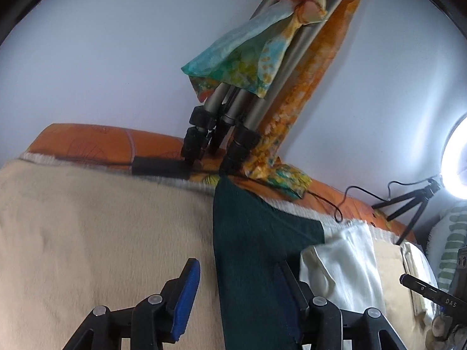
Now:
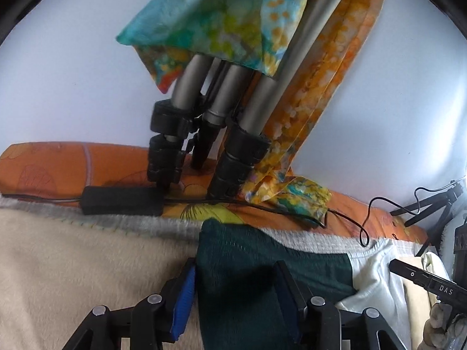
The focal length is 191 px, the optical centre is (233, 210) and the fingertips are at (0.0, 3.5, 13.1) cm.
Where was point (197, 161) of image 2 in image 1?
[212, 148]
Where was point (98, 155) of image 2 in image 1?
[139, 137]
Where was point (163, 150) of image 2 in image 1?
[196, 136]
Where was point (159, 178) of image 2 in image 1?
[187, 156]
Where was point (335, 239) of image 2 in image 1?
[312, 212]
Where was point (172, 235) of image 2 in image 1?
[196, 190]
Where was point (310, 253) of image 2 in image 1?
[289, 213]
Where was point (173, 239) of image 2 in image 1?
[197, 192]
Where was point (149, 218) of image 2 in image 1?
[180, 180]
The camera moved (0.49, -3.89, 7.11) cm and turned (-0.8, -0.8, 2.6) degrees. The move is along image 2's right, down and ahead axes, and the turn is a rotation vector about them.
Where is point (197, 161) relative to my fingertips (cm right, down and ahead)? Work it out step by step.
Same point in image 1: (212, 148)
Lens distortion: small
Corrected for the turn = (212, 148) rotated by (0.8, 0.8, -2.6) degrees = (212, 146)
Disparity in x = 212 - 197 = 15 px
Pixels from centre = 212 - 233 = -21 px
Depth = (focal length * move right - pixels from centre * move ahead) / disparity = (191 * 0.49 - (-21) * 7.11) / 15 = (93.59 - (-149.31)) / 15 = 242.9 / 15 = 16.2 cm
Right of the camera ~ -3.2 cm
Down from the camera ~ -4.3 cm
From the fingertips = (right, down, depth) - fingertips = (-3.2, -4.3, 16.2) - (0.0, 3.5, 13.1) = (-3.2, -7.8, 3.1) cm
Between the fingers? no
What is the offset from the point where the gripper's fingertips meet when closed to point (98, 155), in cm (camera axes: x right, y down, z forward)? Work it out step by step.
Same point in image 1: (139, 137)
Lens distortion: too large to triangulate
Depth by eye ~ 14.6 cm
Right of the camera ~ -13.2 cm
Down from the camera ~ -5.4 cm
From the fingertips = (right, down, depth) - fingertips = (-13.2, -5.4, 14.6) - (0.0, 3.5, 13.1) = (-13.2, -8.9, 1.5) cm
Between the fingers? no
